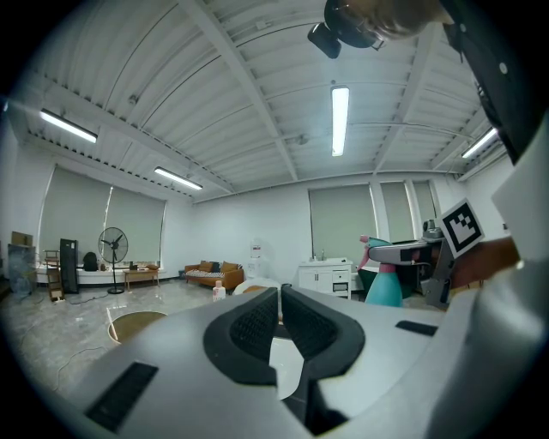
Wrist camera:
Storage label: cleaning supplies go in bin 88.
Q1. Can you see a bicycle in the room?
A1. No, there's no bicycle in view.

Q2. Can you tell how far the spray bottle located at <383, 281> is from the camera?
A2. The spray bottle located at <383, 281> sits about 0.17 meters away.

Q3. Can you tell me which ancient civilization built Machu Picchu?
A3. Machu Picchu was built by the Inca civilization.

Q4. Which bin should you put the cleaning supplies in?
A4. The cleaning supplies should go in bin 88.

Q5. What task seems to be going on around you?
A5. A teal spray bottle with a pink top seems to be being handled by another gripper.

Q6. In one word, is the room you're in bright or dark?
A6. Bright

